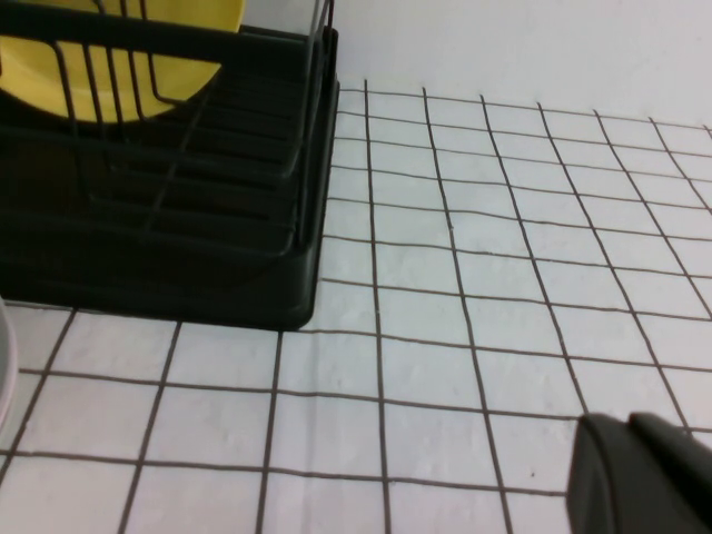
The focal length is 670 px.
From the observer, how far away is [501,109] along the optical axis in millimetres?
603

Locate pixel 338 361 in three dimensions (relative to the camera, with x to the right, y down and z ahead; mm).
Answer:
(-4, 45, 351)

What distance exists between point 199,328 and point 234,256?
0.142ft

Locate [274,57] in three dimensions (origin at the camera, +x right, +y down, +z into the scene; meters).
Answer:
(-0.029, -0.088, 0.272)

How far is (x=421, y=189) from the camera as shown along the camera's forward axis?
0.484 m

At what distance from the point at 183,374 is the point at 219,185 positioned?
125 mm

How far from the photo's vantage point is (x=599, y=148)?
0.577 m

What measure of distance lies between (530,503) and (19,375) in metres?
0.243

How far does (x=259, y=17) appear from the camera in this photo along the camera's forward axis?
0.574m

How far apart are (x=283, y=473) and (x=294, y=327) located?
0.085m

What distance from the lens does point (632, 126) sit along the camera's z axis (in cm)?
61.6

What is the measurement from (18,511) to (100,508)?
0.031 meters

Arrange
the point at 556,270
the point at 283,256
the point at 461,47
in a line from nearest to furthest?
1. the point at 283,256
2. the point at 556,270
3. the point at 461,47

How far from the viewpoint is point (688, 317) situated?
42.2 cm

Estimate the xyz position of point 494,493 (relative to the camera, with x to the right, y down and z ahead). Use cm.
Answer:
(6.8, 10.1, 31.0)

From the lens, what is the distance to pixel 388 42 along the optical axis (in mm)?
582

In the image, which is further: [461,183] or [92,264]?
[461,183]

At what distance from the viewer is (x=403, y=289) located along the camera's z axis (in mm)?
400

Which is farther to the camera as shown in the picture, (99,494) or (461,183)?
(461,183)

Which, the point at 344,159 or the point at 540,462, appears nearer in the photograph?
the point at 540,462

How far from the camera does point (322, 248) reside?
41.6 cm

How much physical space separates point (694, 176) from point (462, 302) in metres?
0.291

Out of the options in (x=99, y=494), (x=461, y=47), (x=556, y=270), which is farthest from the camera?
(x=461, y=47)
